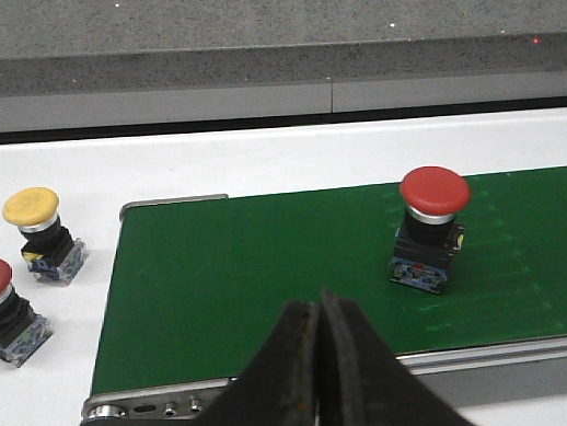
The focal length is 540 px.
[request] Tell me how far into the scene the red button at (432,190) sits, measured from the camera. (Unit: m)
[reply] Estimated at 0.300m.
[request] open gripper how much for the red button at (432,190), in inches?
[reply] Something like 1.5in.
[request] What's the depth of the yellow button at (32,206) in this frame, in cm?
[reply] I'd estimate 39.2cm.
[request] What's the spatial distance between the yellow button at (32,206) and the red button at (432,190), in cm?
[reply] 28.6cm or so.
